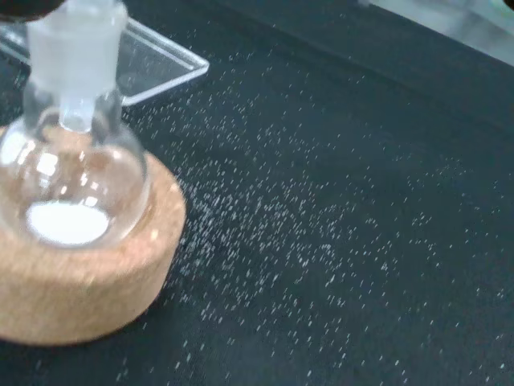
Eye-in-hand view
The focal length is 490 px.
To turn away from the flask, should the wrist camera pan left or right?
right

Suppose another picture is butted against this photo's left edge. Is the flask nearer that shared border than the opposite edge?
yes

